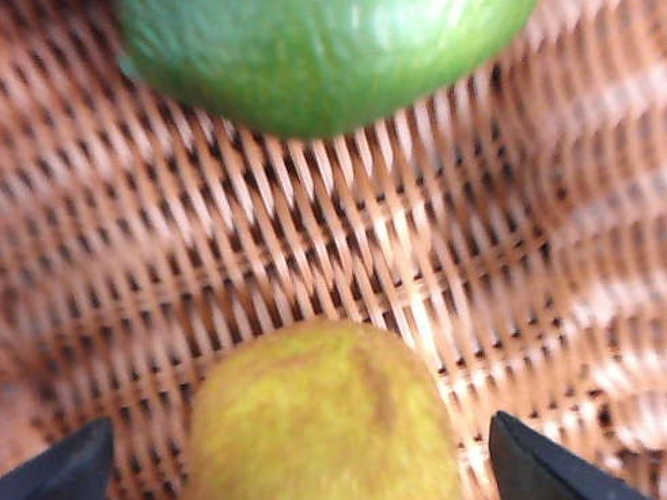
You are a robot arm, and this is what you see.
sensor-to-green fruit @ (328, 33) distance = 102 millimeters
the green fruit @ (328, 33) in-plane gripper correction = right 3 millimeters / up 74 millimeters
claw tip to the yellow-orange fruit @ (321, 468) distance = 17 millimeters
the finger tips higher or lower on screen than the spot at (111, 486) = higher
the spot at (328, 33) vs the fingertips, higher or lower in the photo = higher
